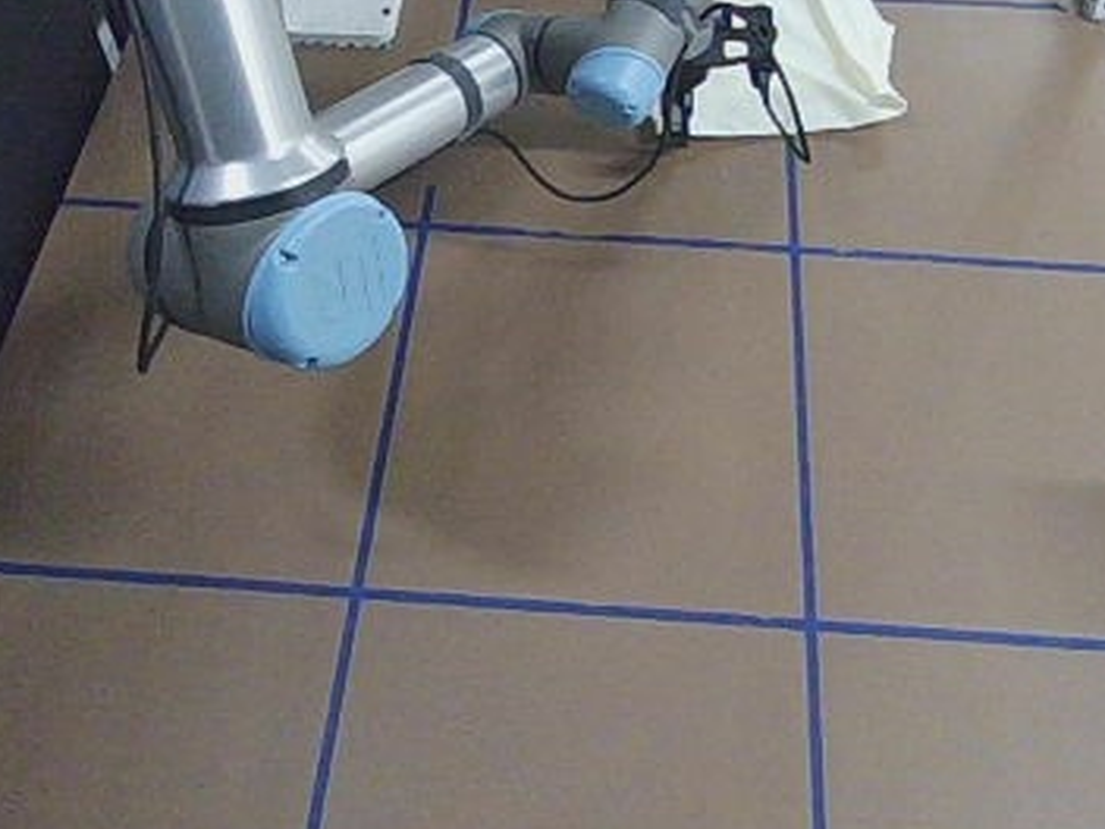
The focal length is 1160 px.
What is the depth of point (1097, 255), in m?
1.232
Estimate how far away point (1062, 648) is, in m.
0.995
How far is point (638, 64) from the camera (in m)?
0.984
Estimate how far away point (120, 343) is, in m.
1.162
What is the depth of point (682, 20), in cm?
101.5
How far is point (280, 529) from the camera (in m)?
1.057
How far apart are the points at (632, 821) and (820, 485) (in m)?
0.341
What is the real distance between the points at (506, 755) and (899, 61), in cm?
90.1
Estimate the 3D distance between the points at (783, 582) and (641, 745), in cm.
18.9
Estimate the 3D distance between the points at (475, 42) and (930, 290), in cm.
54.2
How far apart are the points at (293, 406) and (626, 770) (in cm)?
45.7
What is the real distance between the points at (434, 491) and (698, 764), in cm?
33.2
